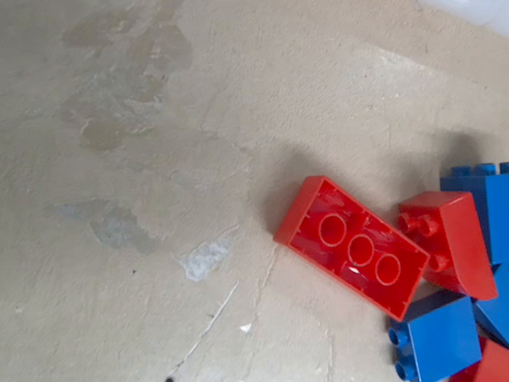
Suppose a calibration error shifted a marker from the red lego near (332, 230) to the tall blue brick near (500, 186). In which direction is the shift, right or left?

right

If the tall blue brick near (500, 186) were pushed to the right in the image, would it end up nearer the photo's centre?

no

